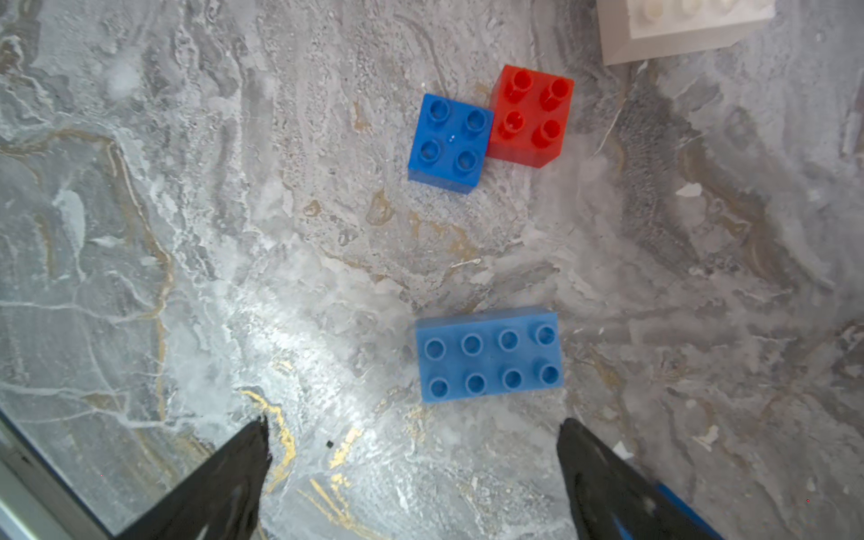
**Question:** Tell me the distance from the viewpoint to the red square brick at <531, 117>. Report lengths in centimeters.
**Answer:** 13.3 cm.

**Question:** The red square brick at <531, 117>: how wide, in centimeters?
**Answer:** 3.3 cm.

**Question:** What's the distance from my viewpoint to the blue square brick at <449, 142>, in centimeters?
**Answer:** 13.2 cm.

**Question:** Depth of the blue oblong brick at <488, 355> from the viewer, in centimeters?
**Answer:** 13.3 cm.

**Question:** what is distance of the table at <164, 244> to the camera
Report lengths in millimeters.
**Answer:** 150 mm.

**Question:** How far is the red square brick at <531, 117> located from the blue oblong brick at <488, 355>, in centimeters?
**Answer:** 10.0 cm.

